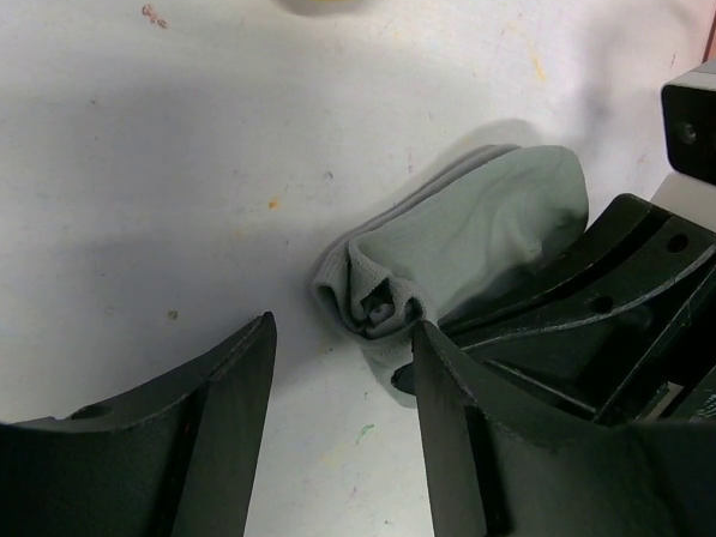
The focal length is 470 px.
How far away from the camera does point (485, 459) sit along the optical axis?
2.48 inches

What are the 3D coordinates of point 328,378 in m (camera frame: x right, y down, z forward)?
(-0.011, 0.041, 0.177)

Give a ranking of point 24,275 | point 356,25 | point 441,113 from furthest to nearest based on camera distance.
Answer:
point 441,113, point 356,25, point 24,275

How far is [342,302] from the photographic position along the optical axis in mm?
162

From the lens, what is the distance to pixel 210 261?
136 millimetres

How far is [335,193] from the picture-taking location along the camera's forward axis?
15.7 centimetres

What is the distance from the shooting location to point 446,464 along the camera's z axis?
0.09 meters

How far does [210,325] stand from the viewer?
0.463 feet

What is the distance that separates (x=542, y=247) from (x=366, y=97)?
110 mm

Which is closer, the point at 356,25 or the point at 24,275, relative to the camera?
the point at 24,275

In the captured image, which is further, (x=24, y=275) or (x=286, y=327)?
(x=286, y=327)

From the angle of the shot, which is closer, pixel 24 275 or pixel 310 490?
pixel 24 275

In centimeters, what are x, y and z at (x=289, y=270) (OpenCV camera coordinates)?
(-2.2, 0.1, 15.4)

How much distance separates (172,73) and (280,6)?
3.6cm

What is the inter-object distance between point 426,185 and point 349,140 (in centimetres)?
4.2

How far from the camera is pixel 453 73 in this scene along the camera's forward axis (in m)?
0.18

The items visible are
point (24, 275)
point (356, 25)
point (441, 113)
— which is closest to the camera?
point (24, 275)

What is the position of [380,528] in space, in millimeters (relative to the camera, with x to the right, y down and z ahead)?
(11, 127, 226)

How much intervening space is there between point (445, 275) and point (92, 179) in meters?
0.13

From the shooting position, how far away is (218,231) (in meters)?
0.14

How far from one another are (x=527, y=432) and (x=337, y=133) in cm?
11.4

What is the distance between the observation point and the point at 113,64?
108 millimetres

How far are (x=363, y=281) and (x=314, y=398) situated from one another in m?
0.05
